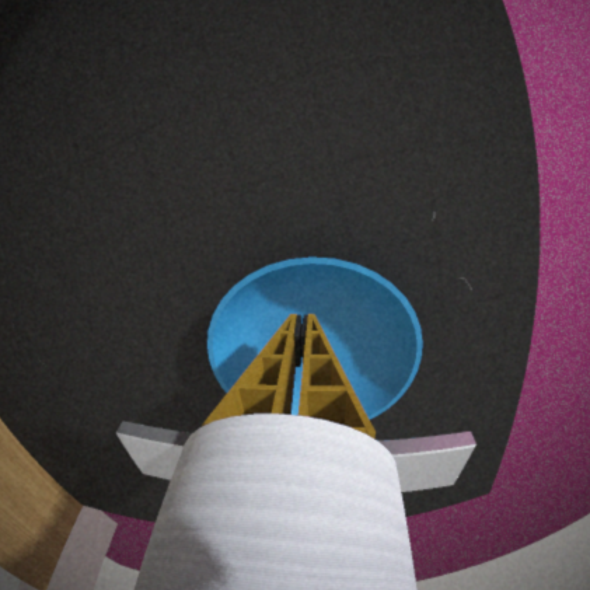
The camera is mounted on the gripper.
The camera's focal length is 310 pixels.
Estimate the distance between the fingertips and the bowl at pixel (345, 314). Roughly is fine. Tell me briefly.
3cm away.

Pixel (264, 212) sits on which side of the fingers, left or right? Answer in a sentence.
I'm going with left.

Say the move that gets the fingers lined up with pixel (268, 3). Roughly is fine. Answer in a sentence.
The offset is 2cm left and 16cm up.

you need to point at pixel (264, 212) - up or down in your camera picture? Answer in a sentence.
Shift up.

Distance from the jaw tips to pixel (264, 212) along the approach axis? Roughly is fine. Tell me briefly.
Still 3cm.

